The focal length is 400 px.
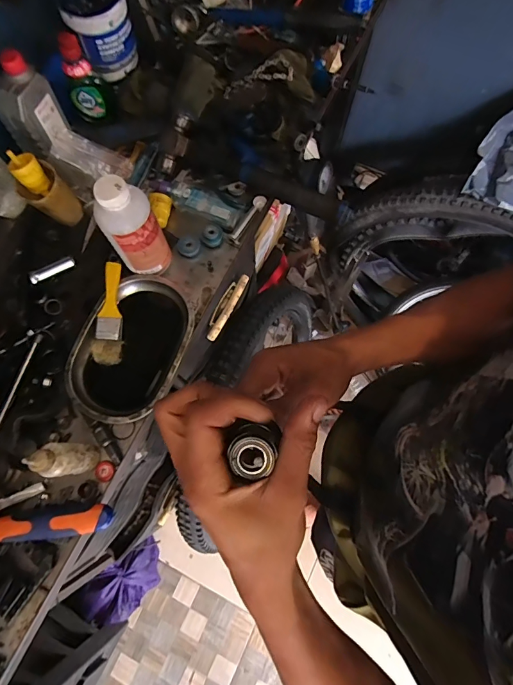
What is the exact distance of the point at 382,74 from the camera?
0.980 meters

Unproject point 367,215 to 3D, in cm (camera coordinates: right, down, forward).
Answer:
(32.1, -37.4, 115.0)

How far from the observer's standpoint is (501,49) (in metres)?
0.836

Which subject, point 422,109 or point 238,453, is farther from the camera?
point 422,109

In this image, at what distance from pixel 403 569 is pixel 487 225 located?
989 mm

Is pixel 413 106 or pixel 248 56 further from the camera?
pixel 413 106

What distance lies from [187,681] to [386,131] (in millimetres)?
1740

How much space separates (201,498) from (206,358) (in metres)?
0.597

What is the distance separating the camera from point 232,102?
671 mm

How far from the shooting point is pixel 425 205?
104.0 centimetres

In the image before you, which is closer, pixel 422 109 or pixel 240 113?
pixel 240 113

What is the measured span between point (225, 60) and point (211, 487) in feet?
2.483

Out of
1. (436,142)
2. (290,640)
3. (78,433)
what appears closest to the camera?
(290,640)

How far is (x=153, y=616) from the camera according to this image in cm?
128.3

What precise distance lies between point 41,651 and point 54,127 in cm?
117.1

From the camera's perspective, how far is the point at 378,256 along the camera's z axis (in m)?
1.532

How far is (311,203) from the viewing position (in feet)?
2.048

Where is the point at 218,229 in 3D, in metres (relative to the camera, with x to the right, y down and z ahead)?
(-0.063, -0.186, 0.636)

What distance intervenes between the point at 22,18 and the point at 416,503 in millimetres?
799

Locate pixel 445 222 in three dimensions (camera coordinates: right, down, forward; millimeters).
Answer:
(534, -341, 1122)

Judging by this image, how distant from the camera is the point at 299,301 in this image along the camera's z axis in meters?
1.039

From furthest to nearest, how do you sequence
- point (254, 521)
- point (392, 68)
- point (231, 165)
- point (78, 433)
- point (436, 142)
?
point (436, 142) > point (392, 68) > point (231, 165) > point (78, 433) > point (254, 521)

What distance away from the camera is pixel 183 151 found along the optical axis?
647mm
